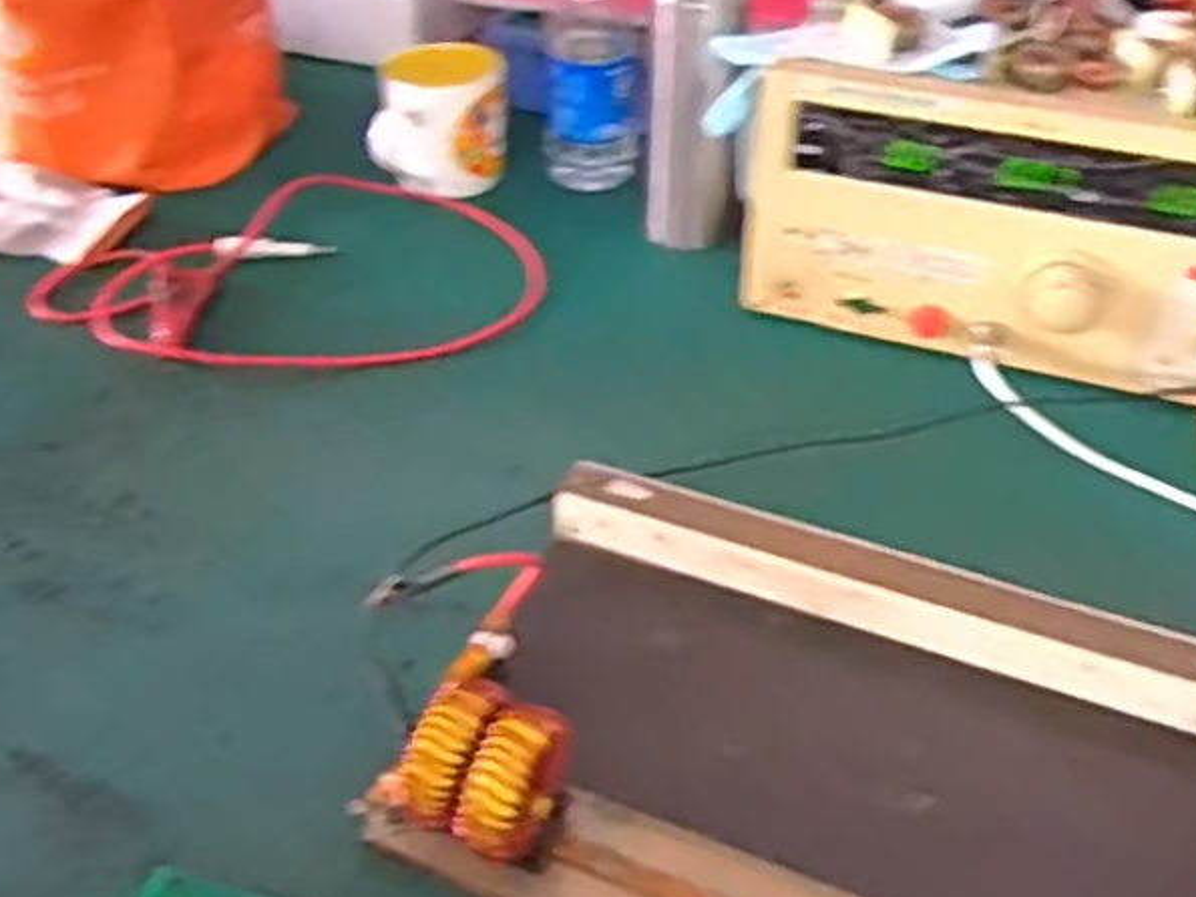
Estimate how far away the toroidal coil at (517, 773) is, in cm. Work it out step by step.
Endpoints: (547, 707), (483, 857)
Real size ≈ 5.9 cm
Size in pixels = √((547 − 483)² + (857 − 707)²) = 163 px
Focal length ≈ 1130 px
Depth = focal length × real size ÷ size in pixels = 1130 × 5.9 ÷ 163 = 40.9 cm
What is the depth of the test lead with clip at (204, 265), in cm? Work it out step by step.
Endpoints: (31, 284), (549, 284)
Real size ≈ 33.6 cm
Size in pixels = 549 − 31 = 518 px
Depth = focal length × real size ÷ size in pixels = 1130 × 33.6 ÷ 518 = 73.3 cm
